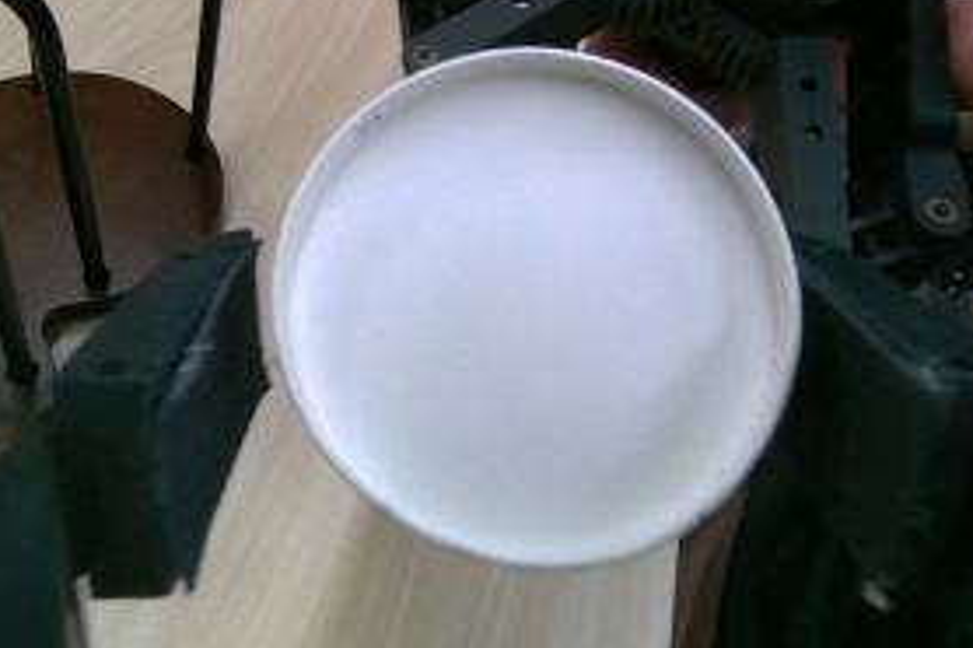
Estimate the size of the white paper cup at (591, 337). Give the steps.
Actual size ≈ 5.3 cm
Endpoints: (309, 176), (765, 437)
Size in the image = √((765 − 309)² + (437 − 176)²) = 525 px
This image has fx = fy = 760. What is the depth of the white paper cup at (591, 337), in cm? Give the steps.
Depth = focal length × actual size / size in the image = 760 × 5.3 / 525 = 7.7 cm
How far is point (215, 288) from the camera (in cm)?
8.5
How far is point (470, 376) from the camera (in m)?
0.080
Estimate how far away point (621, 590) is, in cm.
24.1
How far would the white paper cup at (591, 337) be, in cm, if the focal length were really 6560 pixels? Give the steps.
Depth = focal length × actual size / size in the image = 6560 × 5.3 / 525 = 66.2 cm
